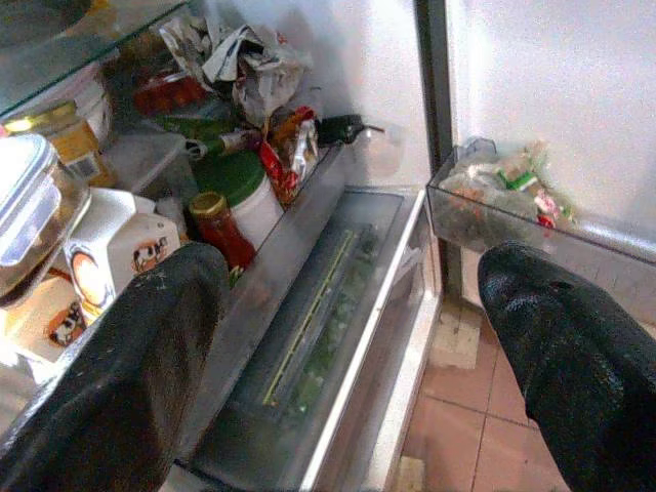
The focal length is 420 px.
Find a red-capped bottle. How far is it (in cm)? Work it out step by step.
Location: (218, 231)
Edges: (199, 193), (243, 268)
Apparent size = sqrt((243 - 199)^2 + (268 - 193)^2) = 87 px
True size ≈ 10.4 cm
Distance from the camera = focal length * true size / apparent size = 420 * 10.4 / 87 = 50.2 cm
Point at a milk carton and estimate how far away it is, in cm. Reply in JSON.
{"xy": [108, 251], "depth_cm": 34.4}
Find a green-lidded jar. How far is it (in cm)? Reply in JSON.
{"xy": [241, 195], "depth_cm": 51.1}
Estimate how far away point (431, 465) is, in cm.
78.4
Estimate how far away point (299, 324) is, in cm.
57.5
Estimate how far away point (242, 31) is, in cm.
51.1
